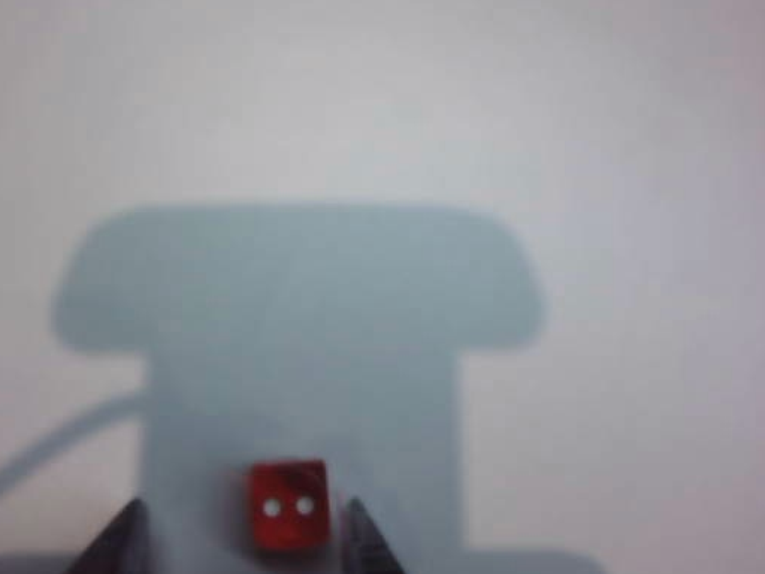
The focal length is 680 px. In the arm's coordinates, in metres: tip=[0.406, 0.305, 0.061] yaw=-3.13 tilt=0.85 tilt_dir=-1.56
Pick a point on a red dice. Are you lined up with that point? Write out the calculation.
Red dice: at (290, 516)
Going straight down, the gripper lands at: (250, 495)
Gap right in the picture ≈ 0.006 m
Gap up in the picture ≈ -0.003 m
Picture right, in the arm's axes = (cos(yaw), sin(yaw)) = (cos(-3.13), sin(-3.13)) = (-1.000, -0.012)
Picture up, in the arm's axes = (-sin(yaw), cos(yaw)) = (0.012, -1.000)
Move = gap right × picture right + gap up × picture up = 0.006 × (-1.000, -0.012) + (-0.003) × (0.012, -1.000) = (-0.006, 0.003) m
Goal = tip + move = (0.406, 0.305) + (-0.006, 0.003) = (0.400, 0.308) m
Length of the move = √((-0.006)² + 0.003²) = 0.007 m
Lined up (within 0.02 m)? 0.007 < 0.02, so yes
